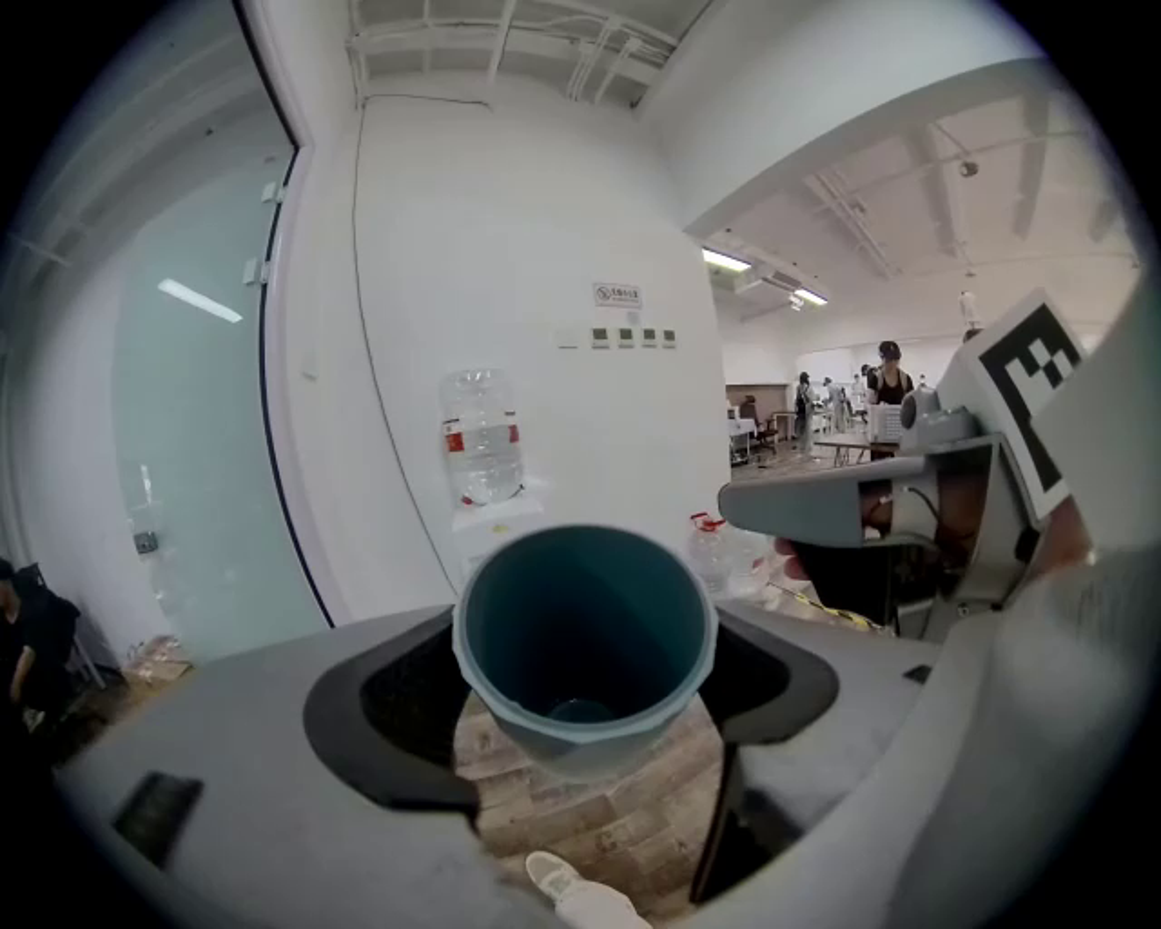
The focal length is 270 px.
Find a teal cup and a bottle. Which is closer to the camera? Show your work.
Teal cup: at (586, 634), depth ≈ 10.5 cm
Bottle: at (481, 434), depth ≈ 84.2 cm
Compare the depths: 10.5 < 84.2
Closer to the camera: teal cup
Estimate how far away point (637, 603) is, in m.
0.096
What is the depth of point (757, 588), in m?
1.383
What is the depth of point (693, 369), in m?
1.448
